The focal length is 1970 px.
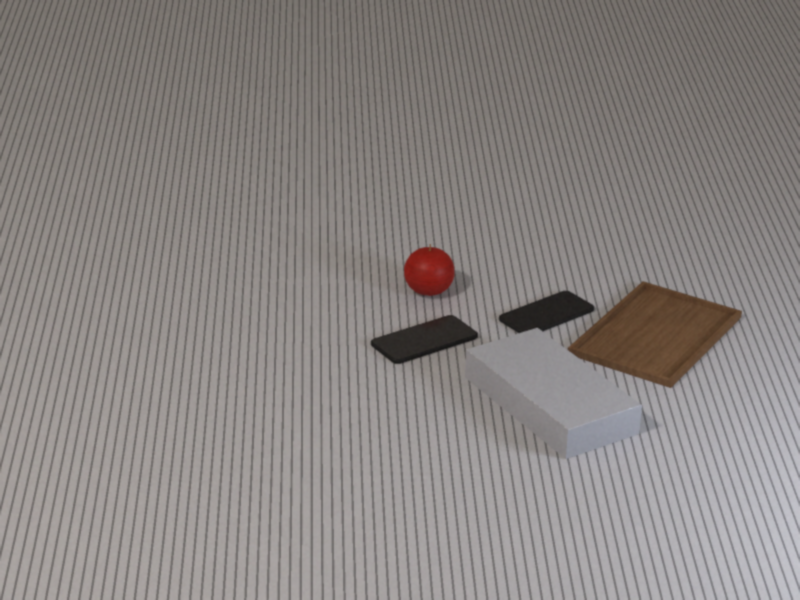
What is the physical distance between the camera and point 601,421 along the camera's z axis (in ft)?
8.566

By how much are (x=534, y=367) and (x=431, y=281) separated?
0.963 ft

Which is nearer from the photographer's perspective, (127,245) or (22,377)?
(22,377)

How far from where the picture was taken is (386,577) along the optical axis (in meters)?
2.372

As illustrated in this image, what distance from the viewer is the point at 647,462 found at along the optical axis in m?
2.603

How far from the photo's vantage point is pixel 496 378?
270.7cm

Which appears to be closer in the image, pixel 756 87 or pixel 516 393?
pixel 516 393

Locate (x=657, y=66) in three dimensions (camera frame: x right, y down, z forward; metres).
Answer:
(0.499, -0.452, 3.817)

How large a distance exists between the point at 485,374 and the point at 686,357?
315 mm

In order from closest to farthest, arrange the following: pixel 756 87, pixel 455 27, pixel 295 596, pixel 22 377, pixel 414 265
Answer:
pixel 295 596
pixel 22 377
pixel 414 265
pixel 756 87
pixel 455 27

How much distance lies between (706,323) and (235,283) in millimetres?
714

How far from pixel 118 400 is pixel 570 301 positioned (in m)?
0.707

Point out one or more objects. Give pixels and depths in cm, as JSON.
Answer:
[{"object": "phone", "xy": [424, 339], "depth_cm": 285.7}, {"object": "box", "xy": [553, 392], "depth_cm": 266.3}]

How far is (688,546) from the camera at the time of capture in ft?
8.008

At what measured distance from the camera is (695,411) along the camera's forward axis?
2717mm

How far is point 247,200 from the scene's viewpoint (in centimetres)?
326.3

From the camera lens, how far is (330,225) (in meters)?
3.189

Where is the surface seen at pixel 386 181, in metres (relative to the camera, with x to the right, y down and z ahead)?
(-0.023, -0.201, 3.338)
